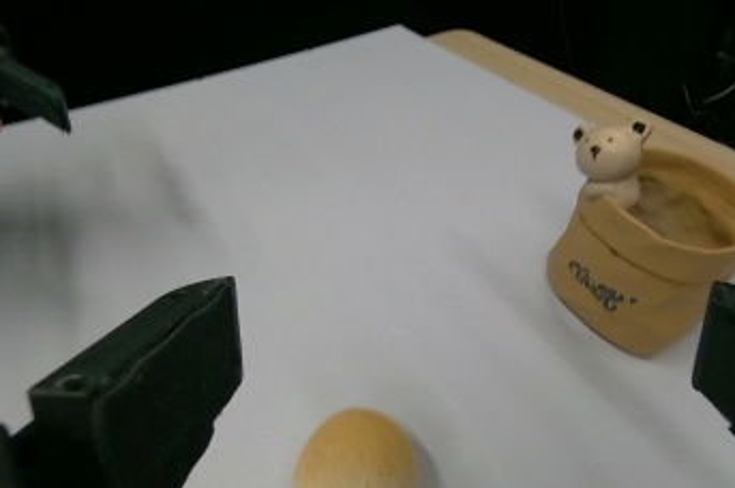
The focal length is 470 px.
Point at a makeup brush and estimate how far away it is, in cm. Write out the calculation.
Position in the image: (354, 478)
Opposite edges: (301, 460), (414, 460)
Apparent size = 414 - 301 = 113 px
True size: about 4.3 cm
Depth = focal length * true size / apparent size = 470 * 4.3 / 113 = 17.9 cm
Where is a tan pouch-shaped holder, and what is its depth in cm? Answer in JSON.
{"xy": [639, 260], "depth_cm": 19.7}
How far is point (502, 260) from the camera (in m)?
0.284
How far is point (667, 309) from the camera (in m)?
0.205
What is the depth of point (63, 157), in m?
0.387
